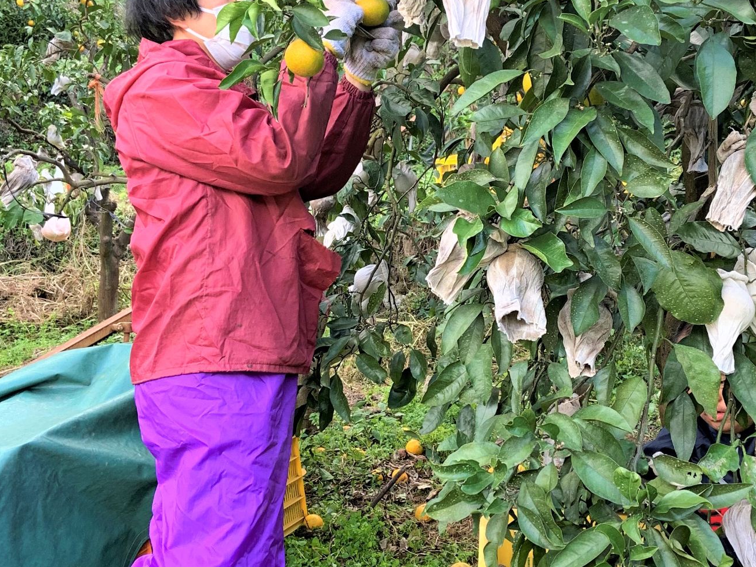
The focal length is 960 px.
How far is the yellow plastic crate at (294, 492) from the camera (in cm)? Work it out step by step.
Edge pixels: (294, 436), (294, 533)
Real size ≈ 30.0 cm
Size in the image = 533 − 436 = 97 px
Depth = focal length × real size / size in the image = 960 × 30.0 / 97 = 296.9 cm
